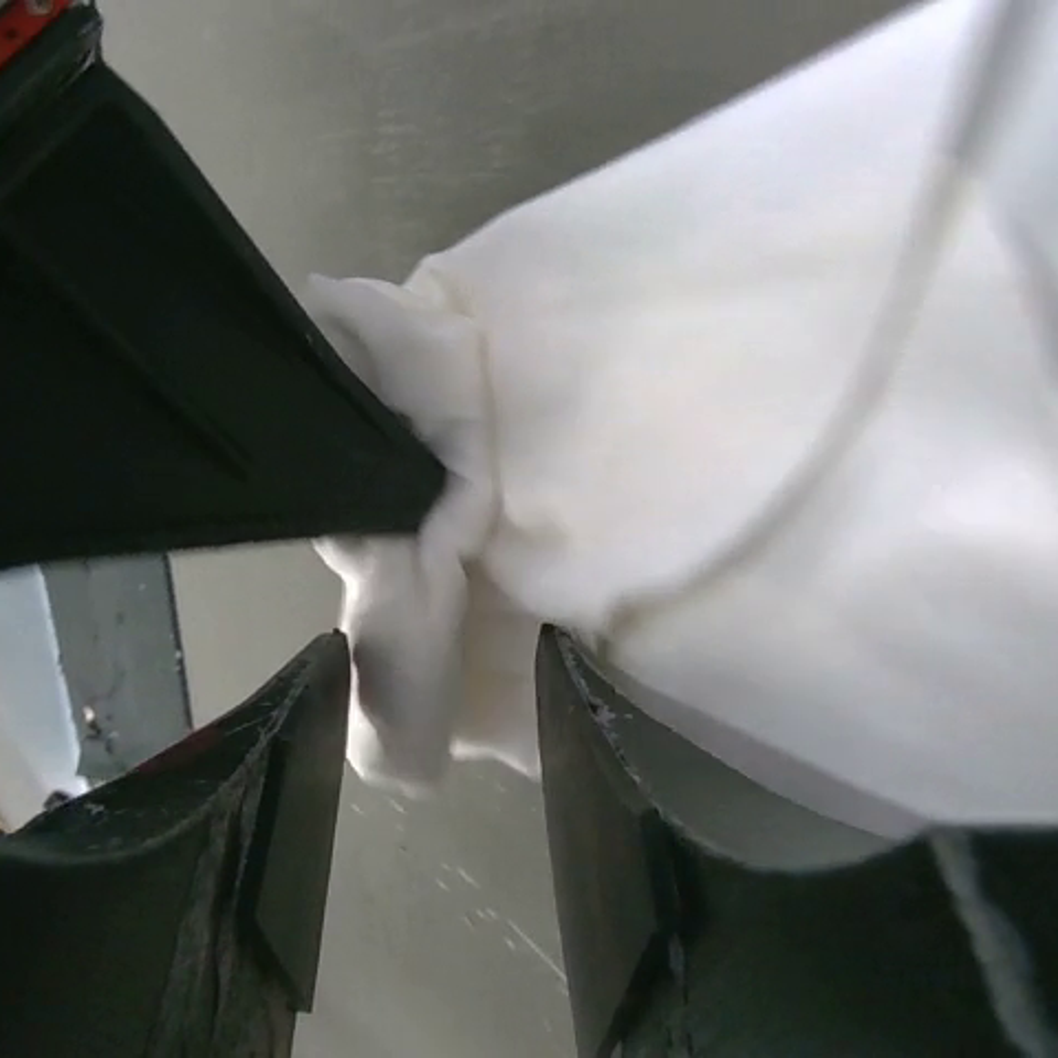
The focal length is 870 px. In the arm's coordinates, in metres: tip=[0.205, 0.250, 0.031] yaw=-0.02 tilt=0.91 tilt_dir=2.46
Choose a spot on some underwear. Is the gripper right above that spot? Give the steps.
Underwear: pixel (818, 486)
Where the gripper would land: (443, 653)
Offset right in the image ≈ 0.051 m
Offset up in the image ≈ 0.038 m
Image right, in the arm's axes = (cos(yaw), sin(yaw)) = (cos(-0.02), sin(-0.02)) = (1.000, -0.020)
Image up, in the arm's axes = (-sin(yaw), cos(yaw)) = (0.020, 1.000)
Move = offset right × image right + offset up × image up = 0.051 × (1.000, -0.020) + 0.038 × (0.020, 1.000) = (0.052, 0.037) m
Goal = tip + move = (0.205, 0.250) + (0.052, 0.037) = (0.257, 0.287) m
Length of the move = √(0.052² + 0.037²) = 0.064 m
Lined up (within 0.02 m)? 0.064 ≥ 0.02, so no
